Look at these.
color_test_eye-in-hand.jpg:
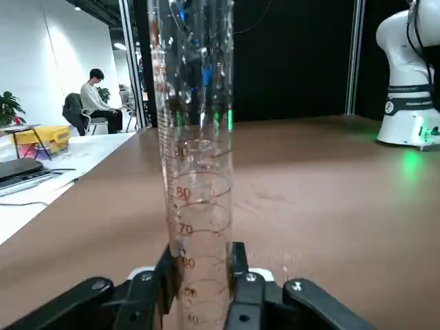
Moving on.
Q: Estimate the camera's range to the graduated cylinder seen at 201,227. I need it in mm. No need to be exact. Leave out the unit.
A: 111
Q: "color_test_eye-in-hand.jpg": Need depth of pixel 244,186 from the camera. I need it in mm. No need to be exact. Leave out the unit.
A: 616
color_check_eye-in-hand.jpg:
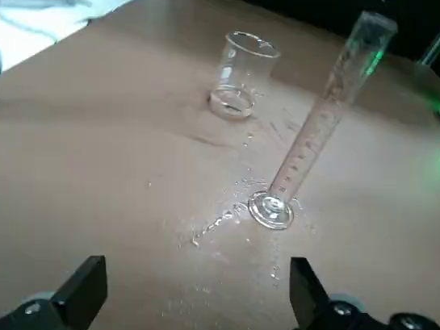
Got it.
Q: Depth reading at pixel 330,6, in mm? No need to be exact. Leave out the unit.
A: 1321
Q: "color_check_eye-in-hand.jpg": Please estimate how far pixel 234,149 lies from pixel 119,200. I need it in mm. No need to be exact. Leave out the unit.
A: 199
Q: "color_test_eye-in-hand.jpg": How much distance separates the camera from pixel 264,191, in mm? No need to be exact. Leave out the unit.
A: 584
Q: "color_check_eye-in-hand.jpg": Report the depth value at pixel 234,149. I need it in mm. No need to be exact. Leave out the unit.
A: 480
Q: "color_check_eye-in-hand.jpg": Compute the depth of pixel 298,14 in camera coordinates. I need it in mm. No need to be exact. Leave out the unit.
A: 1355
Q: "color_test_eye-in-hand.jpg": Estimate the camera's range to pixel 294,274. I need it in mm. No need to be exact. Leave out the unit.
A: 340
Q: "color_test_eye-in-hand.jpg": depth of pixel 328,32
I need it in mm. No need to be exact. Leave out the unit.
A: 1369
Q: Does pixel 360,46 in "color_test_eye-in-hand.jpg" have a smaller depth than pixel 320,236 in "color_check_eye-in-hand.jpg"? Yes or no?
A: no
